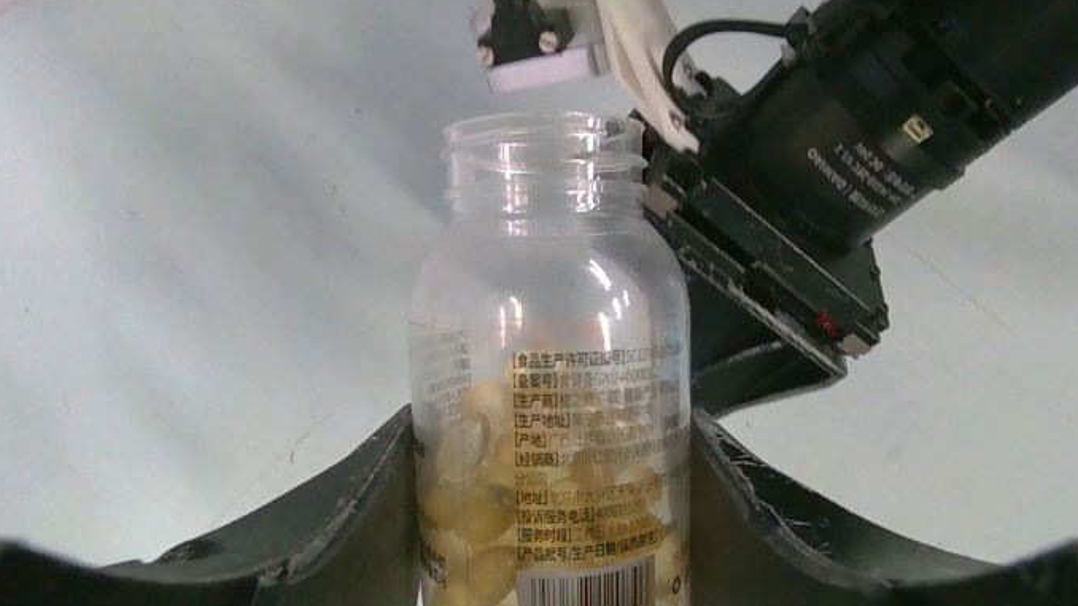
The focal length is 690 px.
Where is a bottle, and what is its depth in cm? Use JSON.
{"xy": [547, 304], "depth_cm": 10.8}
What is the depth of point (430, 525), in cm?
11.8
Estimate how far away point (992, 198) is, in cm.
38.0
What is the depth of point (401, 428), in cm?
12.6
